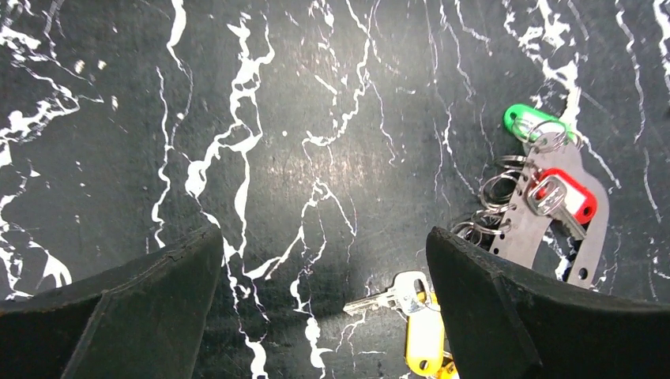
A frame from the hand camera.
side-to-side offset of the silver key at 547,205 from fingertips
(Unit: centimetres)
14.0 to the right
how much do we shift the wrist sideways to center the fingers on the yellow tag at 424,357
(Unit: centimetres)
6.0 to the right
What advance is still needed to bring the fingertips level with the red key tag at 580,199? (Unit: centimetres) Just the number.
5.4
how far sideways is the green-tagged key at 522,118 from the tool tip
(Unit: centimetres)
13.3 to the right
How much more must the gripper move forward for its fingers to be level with the green-tagged key at 522,118? (Unit: centimetres) Just the number.
10.3
How far past the fingertips, in the pointing direction, is the silver key at 547,205? (Unit: centimetres) Just the number.
4.8
Relative to my fingertips, how far to the side is the red key tag at 580,199? (Unit: centimetres)
16.4 to the right
